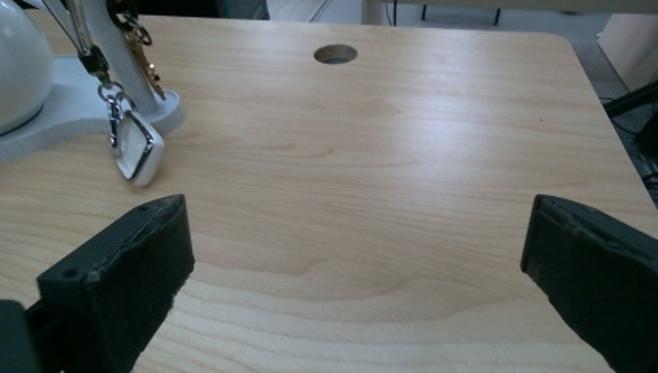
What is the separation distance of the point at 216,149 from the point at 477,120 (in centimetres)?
21.6

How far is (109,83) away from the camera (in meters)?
0.243

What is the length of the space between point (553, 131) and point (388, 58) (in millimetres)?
177

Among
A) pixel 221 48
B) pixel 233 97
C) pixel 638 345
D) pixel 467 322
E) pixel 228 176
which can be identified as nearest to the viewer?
pixel 638 345

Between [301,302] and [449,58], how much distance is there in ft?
0.988

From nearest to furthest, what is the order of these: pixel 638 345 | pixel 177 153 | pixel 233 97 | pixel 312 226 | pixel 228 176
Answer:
pixel 638 345 → pixel 312 226 → pixel 228 176 → pixel 177 153 → pixel 233 97

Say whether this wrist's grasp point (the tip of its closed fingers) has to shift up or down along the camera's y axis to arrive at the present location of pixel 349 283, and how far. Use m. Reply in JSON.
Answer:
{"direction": "down", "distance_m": 0.047}

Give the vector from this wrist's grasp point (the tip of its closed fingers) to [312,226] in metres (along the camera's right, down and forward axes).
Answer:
(-0.019, 0.019, 0.103)

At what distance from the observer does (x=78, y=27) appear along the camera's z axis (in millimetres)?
216

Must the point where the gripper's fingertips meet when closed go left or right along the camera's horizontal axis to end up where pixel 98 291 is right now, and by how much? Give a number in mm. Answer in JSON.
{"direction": "left", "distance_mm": 47}

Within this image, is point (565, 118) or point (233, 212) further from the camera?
point (565, 118)

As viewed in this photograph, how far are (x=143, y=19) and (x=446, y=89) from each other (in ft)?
1.446

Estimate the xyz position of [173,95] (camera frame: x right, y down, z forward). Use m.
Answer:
(-0.142, -0.083, 0.308)

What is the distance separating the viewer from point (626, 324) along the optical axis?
0.062 m

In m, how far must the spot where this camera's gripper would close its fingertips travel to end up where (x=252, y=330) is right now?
0.102

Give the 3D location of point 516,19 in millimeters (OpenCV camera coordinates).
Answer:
(1111, -986, 1981)

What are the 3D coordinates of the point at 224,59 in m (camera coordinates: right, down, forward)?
(-0.118, -0.144, 0.383)

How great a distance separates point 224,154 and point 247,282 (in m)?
0.117

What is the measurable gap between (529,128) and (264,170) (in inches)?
8.44

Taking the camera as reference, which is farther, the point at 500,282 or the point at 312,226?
the point at 312,226

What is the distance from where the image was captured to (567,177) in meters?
0.232

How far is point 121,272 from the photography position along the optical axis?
62mm

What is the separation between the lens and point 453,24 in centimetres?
194.1

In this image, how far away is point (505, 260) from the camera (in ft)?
0.628

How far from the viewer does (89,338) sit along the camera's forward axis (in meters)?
0.056

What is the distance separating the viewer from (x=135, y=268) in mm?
66
